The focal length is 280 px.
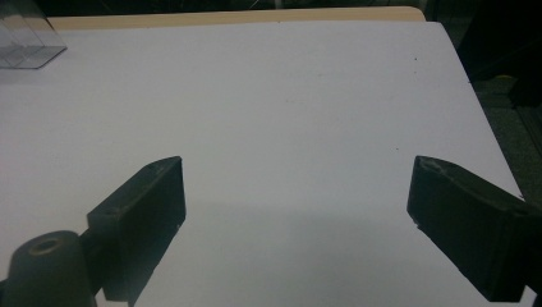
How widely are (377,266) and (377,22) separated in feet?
0.990

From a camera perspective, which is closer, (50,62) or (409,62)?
(409,62)

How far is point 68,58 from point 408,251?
1.508 feet

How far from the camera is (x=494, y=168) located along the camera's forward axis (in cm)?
19.3

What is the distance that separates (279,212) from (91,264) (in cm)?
13.6

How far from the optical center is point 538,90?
3.685 ft

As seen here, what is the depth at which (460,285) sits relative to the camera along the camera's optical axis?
14.8 cm

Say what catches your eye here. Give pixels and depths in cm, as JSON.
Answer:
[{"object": "organizer", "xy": [26, 39], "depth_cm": 35.3}]

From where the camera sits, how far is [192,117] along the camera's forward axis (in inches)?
10.40

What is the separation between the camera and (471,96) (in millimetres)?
242

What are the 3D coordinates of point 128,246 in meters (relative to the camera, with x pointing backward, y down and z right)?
(-0.066, 0.022, -0.034)

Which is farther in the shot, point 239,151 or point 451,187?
point 239,151

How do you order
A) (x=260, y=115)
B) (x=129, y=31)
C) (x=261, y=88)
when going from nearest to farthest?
(x=260, y=115) → (x=261, y=88) → (x=129, y=31)

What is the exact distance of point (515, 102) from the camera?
46.01 inches

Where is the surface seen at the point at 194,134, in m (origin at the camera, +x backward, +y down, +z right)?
(-0.248, -0.017, -0.067)

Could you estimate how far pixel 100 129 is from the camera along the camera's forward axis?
0.877ft

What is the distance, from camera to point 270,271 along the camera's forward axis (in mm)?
164

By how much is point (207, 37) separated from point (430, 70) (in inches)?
10.60
